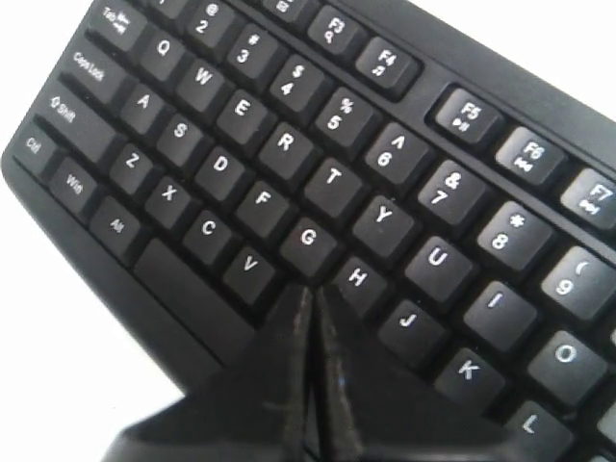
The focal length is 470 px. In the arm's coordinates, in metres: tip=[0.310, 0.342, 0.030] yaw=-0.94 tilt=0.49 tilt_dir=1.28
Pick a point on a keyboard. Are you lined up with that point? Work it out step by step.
Keyboard: at (213, 153)
Spot straight below the gripper: (334, 327)
Gap right in the picture ≈ -0.043 m
Gap up in the picture ≈ 0.053 m
Picture right, in the arm's axes = (cos(yaw), sin(yaw)) = (cos(-0.94), sin(-0.94)) = (0.590, -0.808)
Picture up, in the arm's axes = (-sin(yaw), cos(yaw)) = (0.808, 0.590)
Move = gap right * picture right + gap up * picture up = -0.043 * (0.590, -0.808) + 0.053 * (0.808, 0.590) = (0.017, 0.066) m
Target = tip + move = (0.310, 0.342) + (0.017, 0.066) = (0.327, 0.408) m
Distance to move = sqrt(0.017^2 + 0.066^2) = 0.068 m
Lined up (within 0.02 m)? 0.068 >= 0.02, so no
